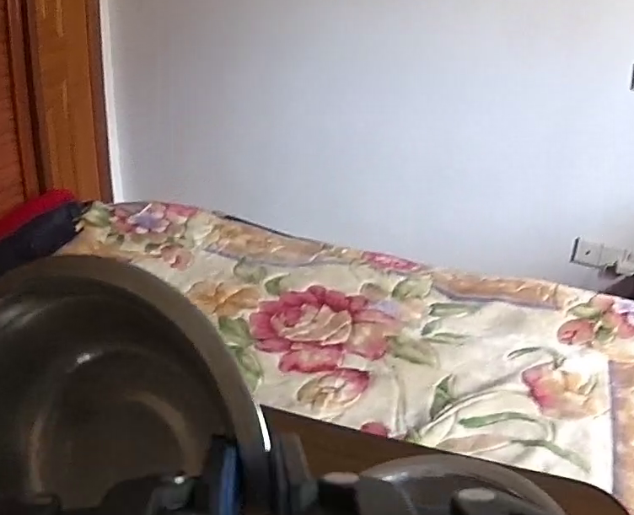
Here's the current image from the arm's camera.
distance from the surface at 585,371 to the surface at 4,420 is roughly 106 cm
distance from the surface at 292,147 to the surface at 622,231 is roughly 115 cm
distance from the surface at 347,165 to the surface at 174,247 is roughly 92 cm
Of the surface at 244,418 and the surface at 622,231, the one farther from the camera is the surface at 622,231.
